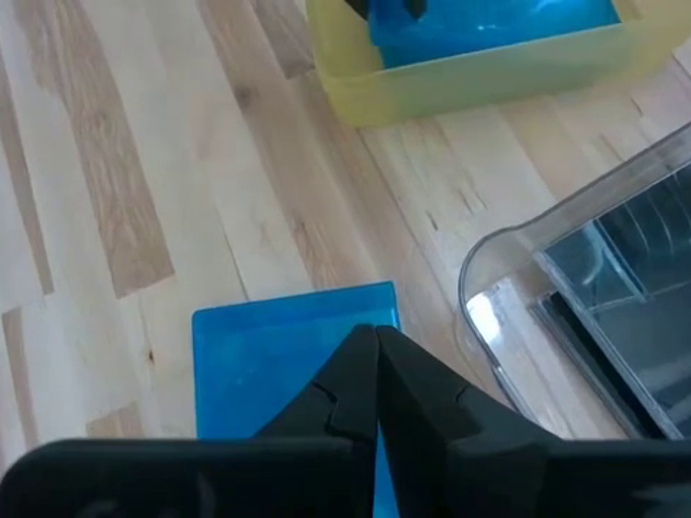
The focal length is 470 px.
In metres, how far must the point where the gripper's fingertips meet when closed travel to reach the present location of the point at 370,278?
0.208

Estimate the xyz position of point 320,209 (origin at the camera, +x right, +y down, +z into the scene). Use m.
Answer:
(-0.018, -0.036, 0.335)

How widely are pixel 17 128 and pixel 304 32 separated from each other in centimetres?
25.3

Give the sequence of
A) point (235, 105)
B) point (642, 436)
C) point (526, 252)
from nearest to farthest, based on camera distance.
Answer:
point (642, 436), point (526, 252), point (235, 105)

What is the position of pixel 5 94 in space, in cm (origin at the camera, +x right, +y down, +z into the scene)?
(-29.5, -14.3, 39.2)

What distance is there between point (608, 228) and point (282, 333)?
210 mm

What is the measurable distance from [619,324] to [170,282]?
0.947 feet

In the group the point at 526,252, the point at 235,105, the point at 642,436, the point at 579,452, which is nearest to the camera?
the point at 579,452

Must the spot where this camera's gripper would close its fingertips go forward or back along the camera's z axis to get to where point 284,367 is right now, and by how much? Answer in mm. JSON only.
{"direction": "forward", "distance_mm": 176}

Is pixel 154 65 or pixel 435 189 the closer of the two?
pixel 435 189

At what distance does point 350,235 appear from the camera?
1.074ft

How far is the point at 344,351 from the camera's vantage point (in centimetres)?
8.7

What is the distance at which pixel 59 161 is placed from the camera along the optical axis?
1.204 feet

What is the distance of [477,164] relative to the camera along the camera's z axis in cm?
33.4

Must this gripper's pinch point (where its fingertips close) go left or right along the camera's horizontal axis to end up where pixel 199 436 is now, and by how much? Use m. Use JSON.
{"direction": "left", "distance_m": 0.098}

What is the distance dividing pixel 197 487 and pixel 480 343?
0.283 m

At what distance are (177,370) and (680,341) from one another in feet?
1.004

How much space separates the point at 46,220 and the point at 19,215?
0.083ft

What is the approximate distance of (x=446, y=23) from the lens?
324mm

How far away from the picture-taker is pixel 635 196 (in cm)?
29.3

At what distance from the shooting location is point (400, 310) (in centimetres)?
30.9

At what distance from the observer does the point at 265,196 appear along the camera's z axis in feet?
1.122

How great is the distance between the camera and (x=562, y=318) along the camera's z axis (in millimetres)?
289

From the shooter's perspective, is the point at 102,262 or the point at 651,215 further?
the point at 102,262

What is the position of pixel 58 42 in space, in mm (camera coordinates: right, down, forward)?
(-255, -192, 404)

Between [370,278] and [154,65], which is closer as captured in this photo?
[370,278]

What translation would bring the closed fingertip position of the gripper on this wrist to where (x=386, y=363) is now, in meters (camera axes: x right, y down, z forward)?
(0.000, -0.001, -0.025)
